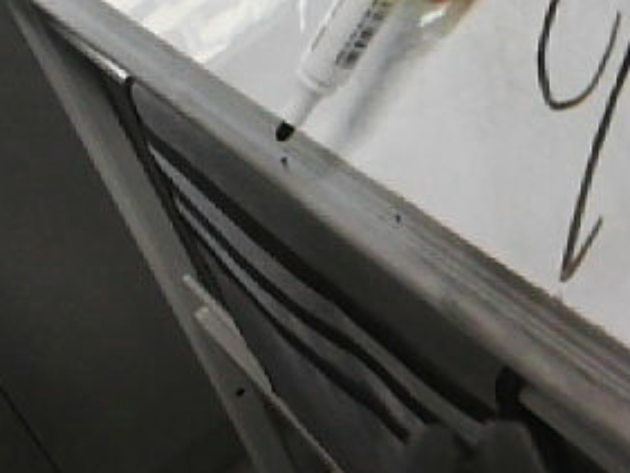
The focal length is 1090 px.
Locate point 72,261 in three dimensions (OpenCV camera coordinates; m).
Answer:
(-0.259, 0.026, 1.245)

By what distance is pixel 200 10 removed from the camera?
434mm

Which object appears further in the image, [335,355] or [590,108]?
[335,355]

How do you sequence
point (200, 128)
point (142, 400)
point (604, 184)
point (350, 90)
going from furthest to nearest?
point (142, 400), point (200, 128), point (350, 90), point (604, 184)

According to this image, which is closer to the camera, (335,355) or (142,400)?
(335,355)

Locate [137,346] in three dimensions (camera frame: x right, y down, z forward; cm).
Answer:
(-20.3, 12.8, 133.0)

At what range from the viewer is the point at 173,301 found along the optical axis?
1142 millimetres

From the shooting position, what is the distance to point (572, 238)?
25.8 centimetres

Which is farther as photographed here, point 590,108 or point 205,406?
point 205,406

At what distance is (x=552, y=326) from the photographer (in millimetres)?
258

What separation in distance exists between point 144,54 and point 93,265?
2.679 ft

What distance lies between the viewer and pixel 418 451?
103 mm

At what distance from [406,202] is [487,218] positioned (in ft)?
0.12

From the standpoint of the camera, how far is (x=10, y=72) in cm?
111.8

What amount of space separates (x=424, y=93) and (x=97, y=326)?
1.03 metres

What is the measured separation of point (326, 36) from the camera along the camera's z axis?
0.31m

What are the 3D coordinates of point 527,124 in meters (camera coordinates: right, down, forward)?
(0.054, -0.029, 0.275)

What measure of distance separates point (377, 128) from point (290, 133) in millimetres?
49

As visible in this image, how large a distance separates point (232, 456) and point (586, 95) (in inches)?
49.71

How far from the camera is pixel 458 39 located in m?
0.30

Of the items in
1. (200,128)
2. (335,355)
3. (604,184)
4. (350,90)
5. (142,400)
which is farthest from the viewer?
(142,400)

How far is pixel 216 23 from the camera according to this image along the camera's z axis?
0.42 meters
